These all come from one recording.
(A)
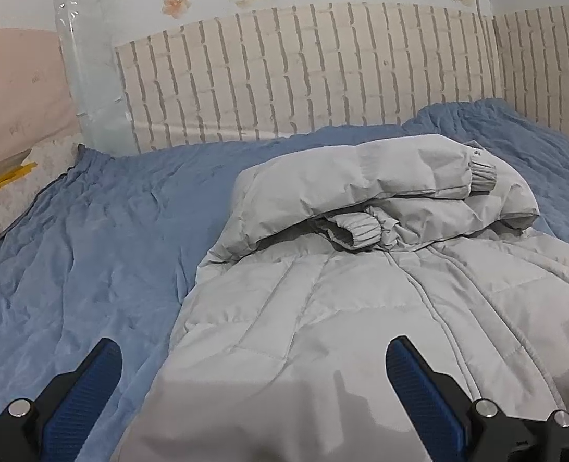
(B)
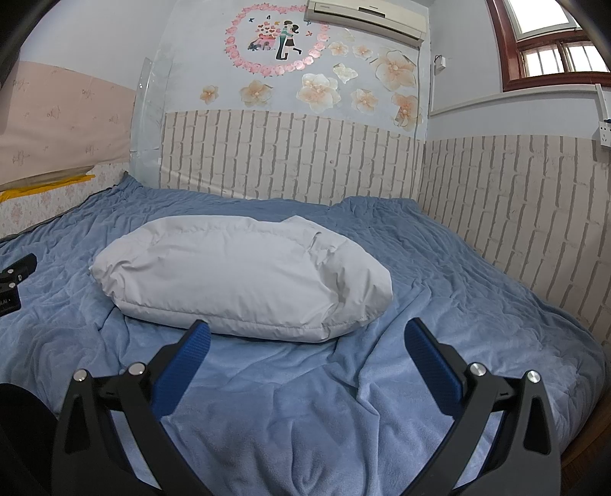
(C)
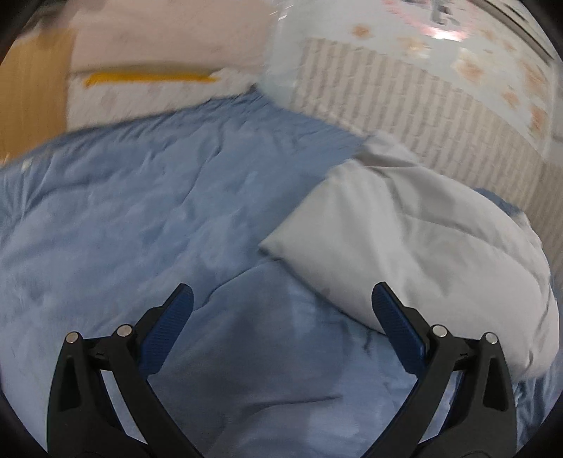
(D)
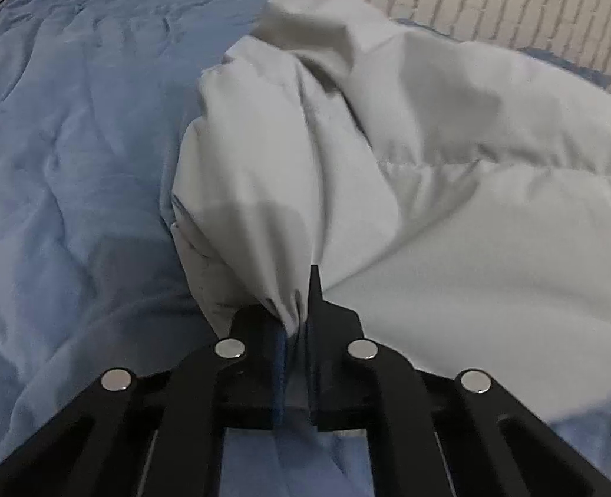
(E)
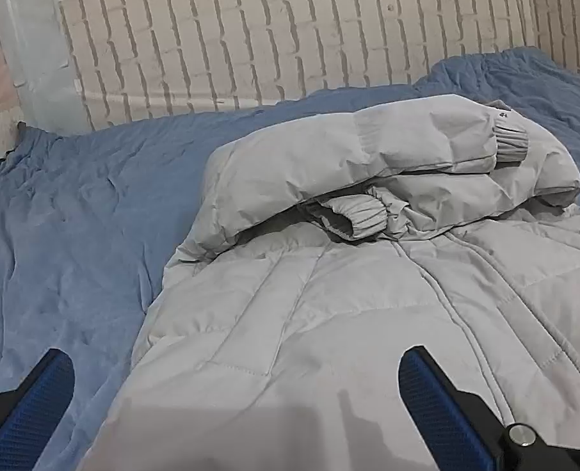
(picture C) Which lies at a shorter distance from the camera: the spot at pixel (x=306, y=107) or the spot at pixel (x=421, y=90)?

The spot at pixel (x=421, y=90).

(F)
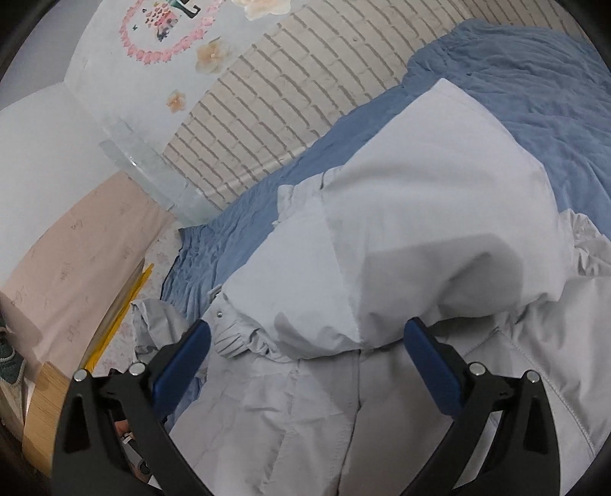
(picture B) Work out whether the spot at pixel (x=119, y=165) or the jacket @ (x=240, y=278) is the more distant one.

The spot at pixel (x=119, y=165).

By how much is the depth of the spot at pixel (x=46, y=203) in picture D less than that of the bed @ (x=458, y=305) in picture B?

32 centimetres.

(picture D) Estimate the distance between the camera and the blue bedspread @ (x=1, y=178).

Approximately 21 centimetres.

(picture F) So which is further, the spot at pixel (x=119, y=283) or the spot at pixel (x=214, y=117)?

The spot at pixel (x=214, y=117).

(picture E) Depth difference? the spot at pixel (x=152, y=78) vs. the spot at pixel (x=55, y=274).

Approximately 93 centimetres.

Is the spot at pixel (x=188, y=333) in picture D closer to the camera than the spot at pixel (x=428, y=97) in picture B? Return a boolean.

True

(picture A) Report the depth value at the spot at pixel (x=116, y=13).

Approximately 118 centimetres.

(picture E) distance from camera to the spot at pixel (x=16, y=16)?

Approximately 116 centimetres.

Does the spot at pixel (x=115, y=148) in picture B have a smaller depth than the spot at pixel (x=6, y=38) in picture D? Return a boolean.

False

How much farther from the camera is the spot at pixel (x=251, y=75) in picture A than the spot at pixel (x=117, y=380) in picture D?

130 centimetres.

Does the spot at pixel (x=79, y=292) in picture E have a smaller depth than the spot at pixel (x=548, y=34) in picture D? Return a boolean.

True

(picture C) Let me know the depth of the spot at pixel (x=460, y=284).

Approximately 15 centimetres.

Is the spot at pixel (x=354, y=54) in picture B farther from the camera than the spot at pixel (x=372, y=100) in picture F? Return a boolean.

True

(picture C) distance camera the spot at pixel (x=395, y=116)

Approximately 109 centimetres.

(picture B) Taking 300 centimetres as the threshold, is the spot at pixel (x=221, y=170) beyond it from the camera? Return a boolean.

False

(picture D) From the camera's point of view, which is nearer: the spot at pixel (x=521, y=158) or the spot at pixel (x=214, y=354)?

The spot at pixel (x=214, y=354).

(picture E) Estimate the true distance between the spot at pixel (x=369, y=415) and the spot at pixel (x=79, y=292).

Approximately 38 centimetres.

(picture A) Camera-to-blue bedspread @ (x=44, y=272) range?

Approximately 51 centimetres.

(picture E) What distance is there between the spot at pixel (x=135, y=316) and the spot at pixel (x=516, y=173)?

Approximately 43 centimetres.

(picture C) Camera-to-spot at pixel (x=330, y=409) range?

Approximately 12 centimetres.

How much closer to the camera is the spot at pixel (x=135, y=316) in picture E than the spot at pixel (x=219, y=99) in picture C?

62 centimetres.

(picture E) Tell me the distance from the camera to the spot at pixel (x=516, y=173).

Approximately 38 centimetres.

